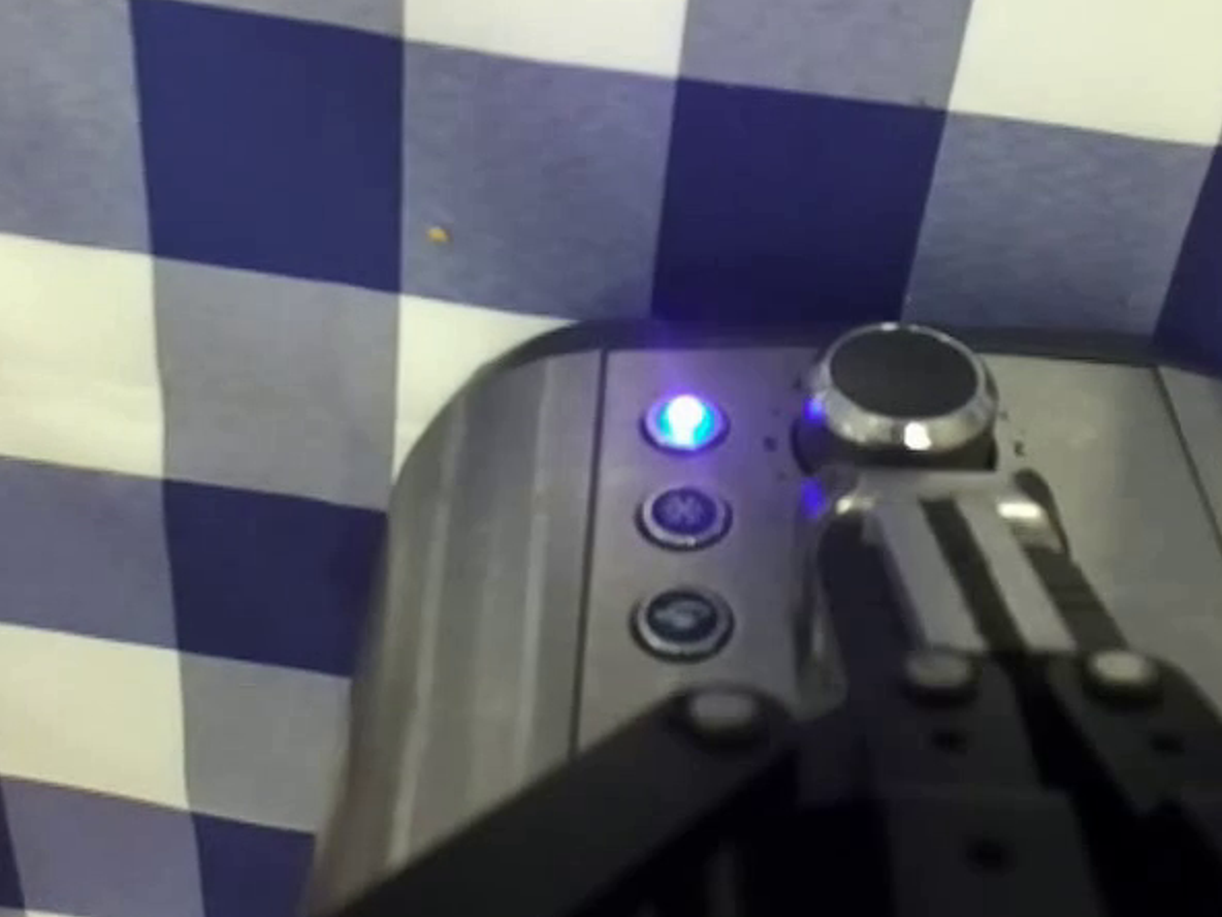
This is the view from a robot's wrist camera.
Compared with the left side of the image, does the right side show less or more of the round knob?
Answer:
More
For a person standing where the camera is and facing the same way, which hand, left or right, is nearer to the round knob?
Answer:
Right
